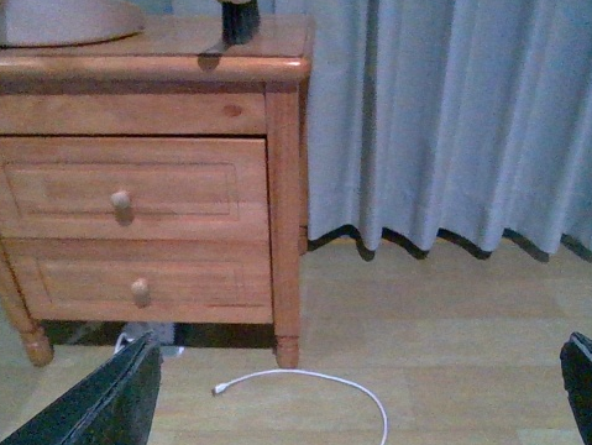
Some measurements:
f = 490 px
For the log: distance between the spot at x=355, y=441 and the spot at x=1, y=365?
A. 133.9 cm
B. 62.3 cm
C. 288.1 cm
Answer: B.
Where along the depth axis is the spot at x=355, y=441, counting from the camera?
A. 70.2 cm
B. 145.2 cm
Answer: A.
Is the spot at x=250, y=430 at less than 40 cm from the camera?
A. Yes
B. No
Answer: B.
